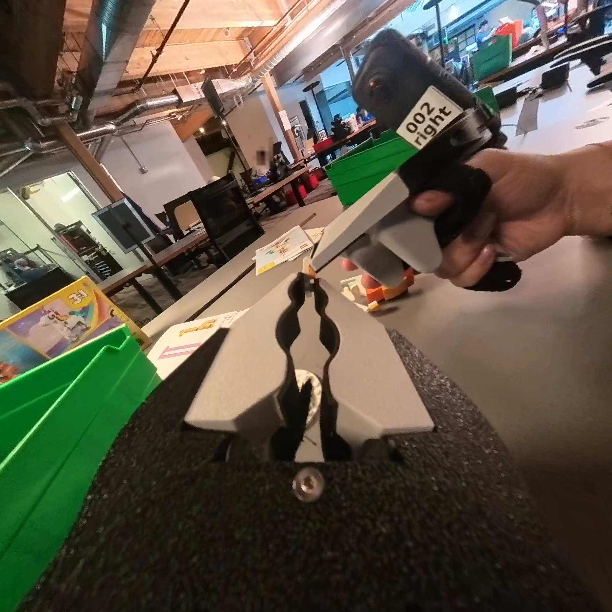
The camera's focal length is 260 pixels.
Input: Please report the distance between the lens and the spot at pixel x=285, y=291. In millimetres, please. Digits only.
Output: 116
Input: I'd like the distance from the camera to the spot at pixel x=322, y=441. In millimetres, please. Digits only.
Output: 171
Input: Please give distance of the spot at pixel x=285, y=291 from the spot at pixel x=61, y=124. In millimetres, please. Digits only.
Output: 5632
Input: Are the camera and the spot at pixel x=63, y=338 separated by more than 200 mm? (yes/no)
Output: Yes
